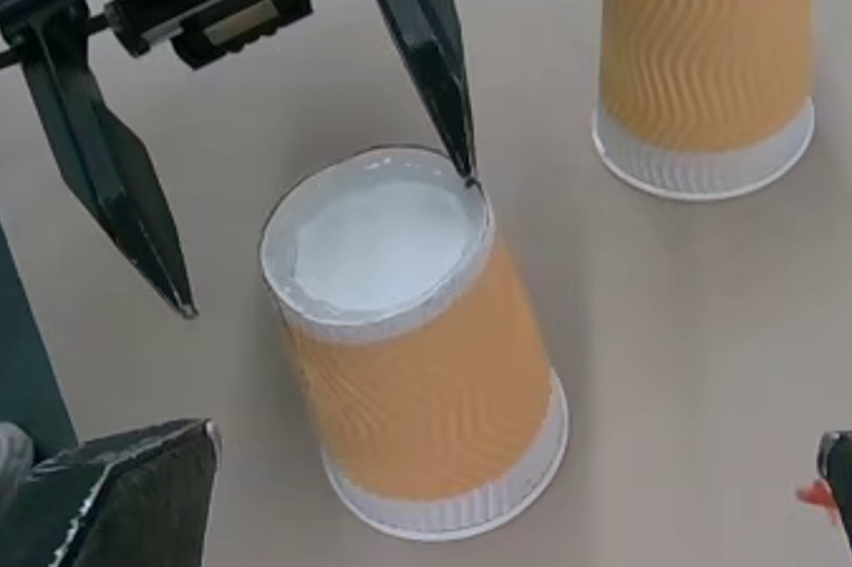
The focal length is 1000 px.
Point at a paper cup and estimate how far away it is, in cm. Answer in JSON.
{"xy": [704, 114], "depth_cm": 30.0}
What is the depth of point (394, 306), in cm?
22.0
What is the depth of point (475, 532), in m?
0.278
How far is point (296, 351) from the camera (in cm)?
24.0
